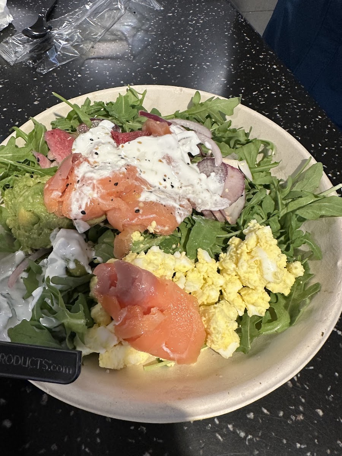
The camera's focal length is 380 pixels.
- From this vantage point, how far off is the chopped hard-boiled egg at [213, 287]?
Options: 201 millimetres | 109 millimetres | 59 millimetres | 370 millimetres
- 201 millimetres
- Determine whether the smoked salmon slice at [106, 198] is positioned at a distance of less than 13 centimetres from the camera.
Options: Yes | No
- No
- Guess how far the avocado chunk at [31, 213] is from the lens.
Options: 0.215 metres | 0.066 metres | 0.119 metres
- 0.215 metres
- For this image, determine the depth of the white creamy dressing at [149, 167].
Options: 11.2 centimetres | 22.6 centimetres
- 22.6 centimetres
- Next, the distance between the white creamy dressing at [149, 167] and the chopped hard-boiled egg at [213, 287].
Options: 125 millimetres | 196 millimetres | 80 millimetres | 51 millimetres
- 80 millimetres
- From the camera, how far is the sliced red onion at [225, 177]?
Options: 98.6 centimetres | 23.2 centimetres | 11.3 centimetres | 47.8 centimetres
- 23.2 centimetres
